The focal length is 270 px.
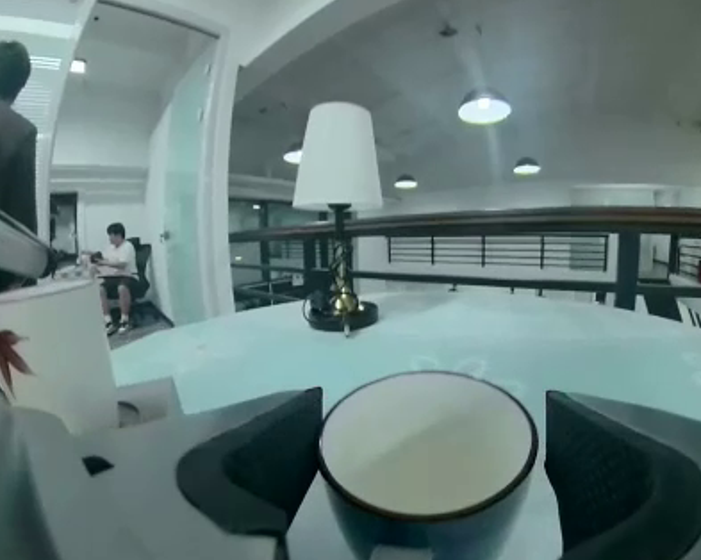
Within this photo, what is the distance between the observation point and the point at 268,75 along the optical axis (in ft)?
5.60

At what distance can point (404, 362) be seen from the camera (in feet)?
1.05

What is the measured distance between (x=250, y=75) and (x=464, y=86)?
318.8cm

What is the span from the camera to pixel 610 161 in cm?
316.9

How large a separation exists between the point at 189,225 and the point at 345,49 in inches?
112.67

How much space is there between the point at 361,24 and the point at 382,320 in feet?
11.35

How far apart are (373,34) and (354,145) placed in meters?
3.37

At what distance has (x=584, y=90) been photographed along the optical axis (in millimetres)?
2486

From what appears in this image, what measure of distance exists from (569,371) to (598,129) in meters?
5.62

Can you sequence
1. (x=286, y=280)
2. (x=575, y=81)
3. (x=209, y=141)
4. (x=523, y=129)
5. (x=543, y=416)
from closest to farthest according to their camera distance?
(x=543, y=416) → (x=209, y=141) → (x=575, y=81) → (x=523, y=129) → (x=286, y=280)

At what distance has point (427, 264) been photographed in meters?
6.26

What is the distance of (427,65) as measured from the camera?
291.6 cm

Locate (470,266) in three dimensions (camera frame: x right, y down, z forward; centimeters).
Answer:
(261.2, -28.8, 555.0)

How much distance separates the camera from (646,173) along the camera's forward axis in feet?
9.12

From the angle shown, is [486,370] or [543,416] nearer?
[543,416]

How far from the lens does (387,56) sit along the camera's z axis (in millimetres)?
2865

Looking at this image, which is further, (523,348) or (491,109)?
(491,109)

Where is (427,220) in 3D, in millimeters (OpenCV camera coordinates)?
(260, -209, 896)

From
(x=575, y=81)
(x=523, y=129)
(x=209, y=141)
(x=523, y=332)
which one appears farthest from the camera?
(x=523, y=129)

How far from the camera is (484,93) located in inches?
73.01

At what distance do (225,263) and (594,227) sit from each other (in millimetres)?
1899

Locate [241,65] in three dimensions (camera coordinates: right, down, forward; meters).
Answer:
(-0.843, -1.441, 1.595)

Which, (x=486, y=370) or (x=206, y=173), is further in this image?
(x=206, y=173)
